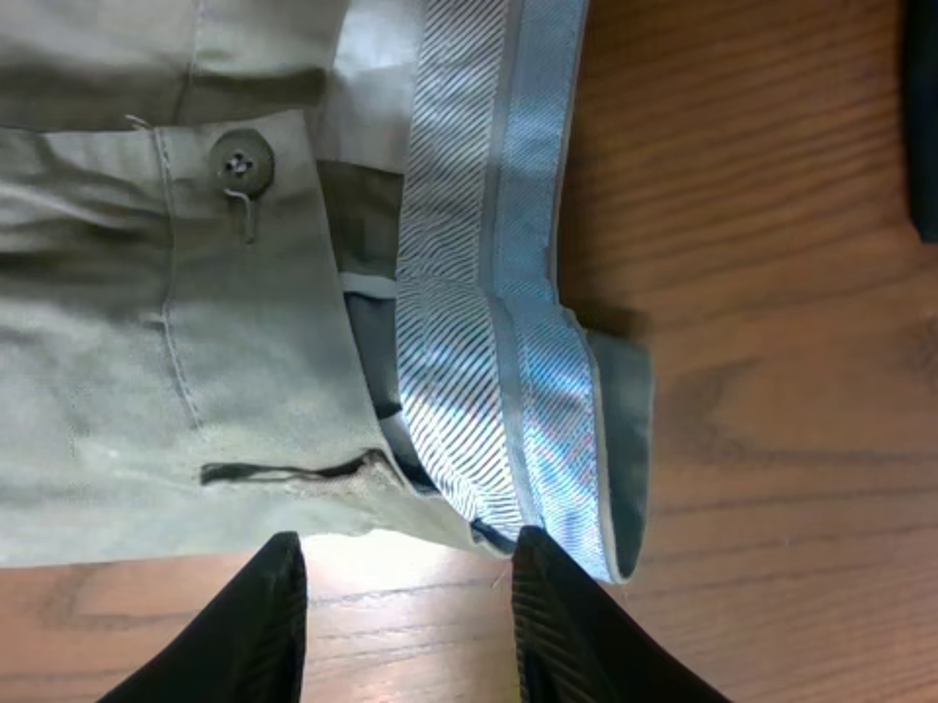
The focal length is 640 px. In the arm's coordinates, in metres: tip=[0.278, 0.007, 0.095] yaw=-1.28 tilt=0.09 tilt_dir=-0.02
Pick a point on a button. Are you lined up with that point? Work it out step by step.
Button: at (243, 159)
Going straight down, the gripper lands at: (398, 394)
Error right in the picture ~ -0.041 m
Error up in the picture ~ 0.056 m
Picture right, in the arm's axes = (cos(yaw), sin(yaw)) = (cos(-1.28), sin(-1.28)) = (0.287, -0.958)
Picture up, in the arm's axes = (-sin(yaw), cos(yaw)) = (0.958, 0.287)
Move = error right * picture right + error up * picture up = -0.041 * (0.287, -0.958) + 0.056 * (0.958, 0.287) = (0.042, 0.055) m
Target = tip + move = (0.278, 0.007) + (0.042, 0.055) = (0.320, 0.062) m
Distance to move = sqrt(0.042**2 + 0.055**2) = 0.069 m
Lined up (within 0.02 m)? 0.069 >= 0.02, so no
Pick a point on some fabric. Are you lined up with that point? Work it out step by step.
Fabric: at (129, 364)
Going straight down, the gripper lands at: (398, 394)
Error right in the picture ~ -0.076 m
Error up in the picture ~ 0.000 m
Picture right, in the arm's axes = (cos(yaw), sin(yaw)) = (cos(-1.28), sin(-1.28)) = (0.287, -0.958)
Picture up, in the arm's axes = (-sin(yaw), cos(yaw)) = (0.958, 0.287)
Move = error right * picture right + error up * picture up = -0.076 * (0.287, -0.958) + 0.000 * (0.958, 0.287) = (-0.022, 0.073) m
Target = tip + move = (0.278, 0.007) + (-0.022, 0.073) = (0.256, 0.080) m
Distance to move = sqrt((-0.022)**2 + 0.073**2) = 0.076 m
Lined up (within 0.02 m)? 0.076 >= 0.02, so no
